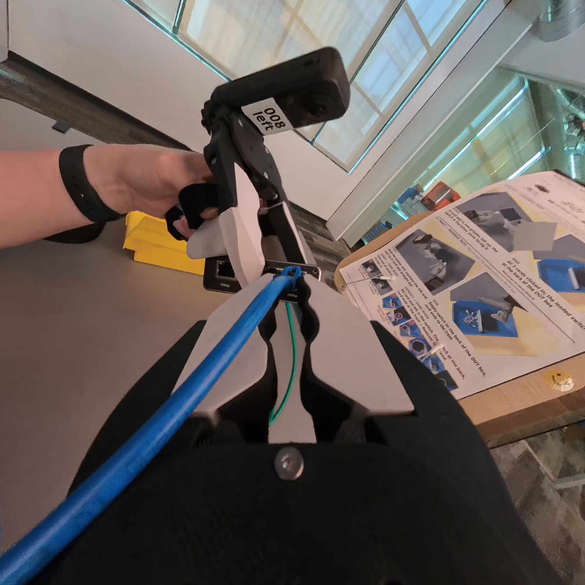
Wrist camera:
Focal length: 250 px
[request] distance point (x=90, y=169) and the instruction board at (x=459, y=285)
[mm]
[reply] About 479 mm apart.
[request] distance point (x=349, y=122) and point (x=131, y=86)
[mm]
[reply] About 2207 mm apart.
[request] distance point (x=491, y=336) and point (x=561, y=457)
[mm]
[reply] About 4873 mm apart.
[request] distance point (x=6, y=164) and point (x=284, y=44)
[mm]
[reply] About 2936 mm apart.
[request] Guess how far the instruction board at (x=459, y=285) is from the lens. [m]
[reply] Roughly 0.384 m from the viewpoint.
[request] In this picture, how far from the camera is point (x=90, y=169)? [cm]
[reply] I'd estimate 21.4 cm.
